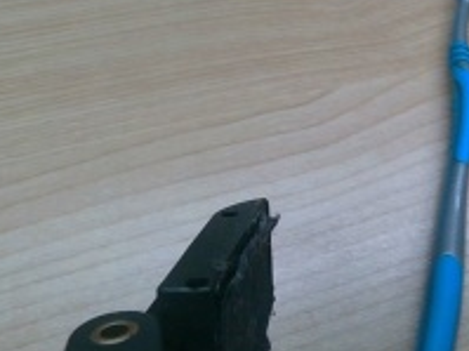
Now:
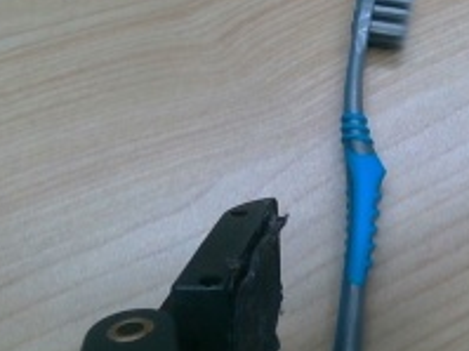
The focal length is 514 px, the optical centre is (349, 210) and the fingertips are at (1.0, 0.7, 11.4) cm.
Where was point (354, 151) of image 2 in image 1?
[462, 68]
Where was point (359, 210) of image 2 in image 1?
[466, 112]
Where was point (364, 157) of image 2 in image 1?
out of view
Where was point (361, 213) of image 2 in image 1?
[466, 114]
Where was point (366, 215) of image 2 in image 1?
out of view
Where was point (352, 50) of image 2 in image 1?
[459, 2]
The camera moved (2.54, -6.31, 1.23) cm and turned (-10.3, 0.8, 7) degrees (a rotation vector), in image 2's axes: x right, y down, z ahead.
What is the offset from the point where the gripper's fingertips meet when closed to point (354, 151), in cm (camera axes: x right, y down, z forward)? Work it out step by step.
In image 1: (462, 68)
Lens distortion: small
With the camera's turn undone = (462, 68) rotated by (10.3, -0.8, -7) degrees = (437, -51)
Parallax in y = -51 − 151 = -202 px
Pixels from centre = -51 − 210 = -261 px
Depth = (focal length × move down − pixels from centre × move ahead) ÷ parallax = (514 × (-6.31) − (-261) × 1.23) ÷ (-202) = (-3243.34 − (-321.03)) ÷ (-202) = -2922.31 ÷ (-202) = 14.5 cm
Right of the camera = (x − centre x) × depth ÷ focal length = (354 − 349) × 14.5 ÷ 514 = 0.1 cm
Down from the camera = (y − centre y) × depth ÷ focal length = (151 − 210) × 14.5 ÷ 514 = -1.7 cm
Offset = (right, down, depth) − fingertips = (0.1, -1.7, 14.5) − (1.0, 0.7, 11.4) = (-0.9, -2.4, 3.1) cm
Is that point where the fingertips would close? no
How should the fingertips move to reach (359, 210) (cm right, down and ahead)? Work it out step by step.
In image 1: (466, 112)
Lens distortion: small
With the camera's turn undone = (466, 112) rotated by (10.3, -0.8, -7) degrees = (445, -2)
Parallax in y = -2 − 210 = -212 px
Pixels from centre = -2 − 210 = -212 px
Depth = (focal length × move down − pixels from centre × move ahead) ÷ parallax = (514 × (-6.31) − (-212) × 1.23) ÷ (-212) = (-3243.34 − (-260.76)) ÷ (-212) = -2982.58 ÷ (-212) = 14.1 cm
Right of the camera = (x − centre x) × depth ÷ focal length = (359 − 349) × 14.1 ÷ 514 = 0.3 cm
Down from the camera = (y − centre y) × depth ÷ focal length = (210 − 210) × 14.1 ÷ 514 = 0.0 cm
Offset = (right, down, depth) − fingertips = (0.3, 0.0, 14.1) − (1.0, 0.7, 11.4) = (-0.7, -0.7, 2.7) cm
Is that point where the fingertips would close? no
